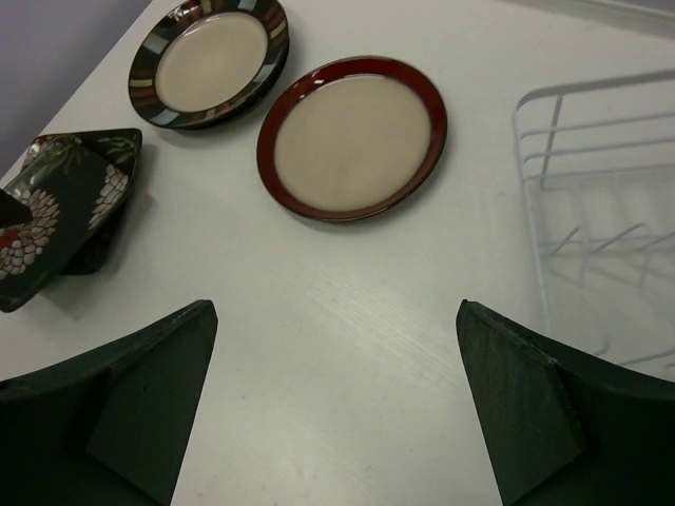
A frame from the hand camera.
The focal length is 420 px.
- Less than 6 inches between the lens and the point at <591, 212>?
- no
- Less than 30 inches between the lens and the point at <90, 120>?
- yes
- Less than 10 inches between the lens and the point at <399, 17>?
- no
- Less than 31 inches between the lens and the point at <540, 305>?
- yes
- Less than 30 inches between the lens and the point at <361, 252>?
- yes
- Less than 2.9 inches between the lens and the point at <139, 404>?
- no
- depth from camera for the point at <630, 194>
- about 13.7 inches
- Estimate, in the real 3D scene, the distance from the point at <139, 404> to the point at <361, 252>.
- about 12.4 inches
